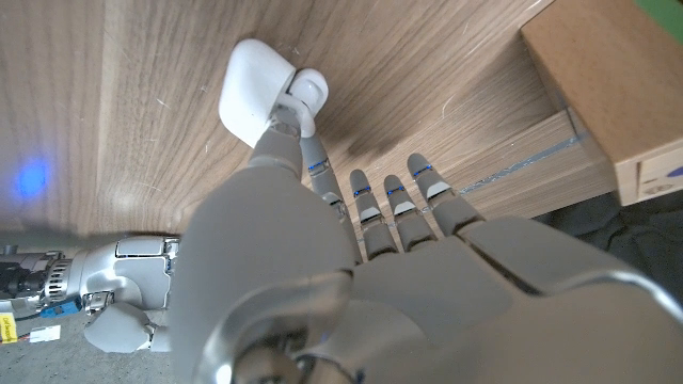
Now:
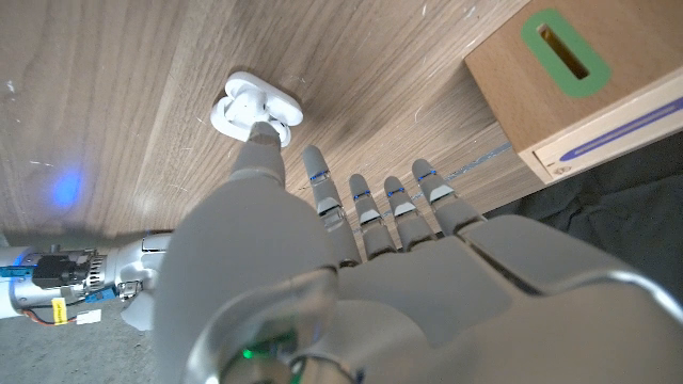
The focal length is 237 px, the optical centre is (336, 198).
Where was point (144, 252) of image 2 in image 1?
[118, 258]
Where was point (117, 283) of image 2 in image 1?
[83, 293]
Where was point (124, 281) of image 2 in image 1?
[91, 291]
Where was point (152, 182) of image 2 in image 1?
[115, 179]
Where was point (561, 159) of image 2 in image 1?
[669, 175]
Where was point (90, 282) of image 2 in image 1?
[49, 291]
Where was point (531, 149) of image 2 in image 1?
[639, 159]
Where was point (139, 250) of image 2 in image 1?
[111, 255]
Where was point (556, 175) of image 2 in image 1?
[646, 195]
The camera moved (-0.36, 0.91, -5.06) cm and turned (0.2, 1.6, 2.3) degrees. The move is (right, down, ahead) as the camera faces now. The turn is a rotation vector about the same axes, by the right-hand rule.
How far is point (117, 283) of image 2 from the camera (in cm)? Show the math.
Match in image 1: (83, 293)
Lens distortion: small, but non-square pixels can throw off triangulation
Estimated depth ≈ 32.1 cm
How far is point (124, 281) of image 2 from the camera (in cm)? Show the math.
Match in image 1: (91, 291)
Lens distortion: small, but non-square pixels can throw off triangulation
Estimated depth ≈ 32.5 cm
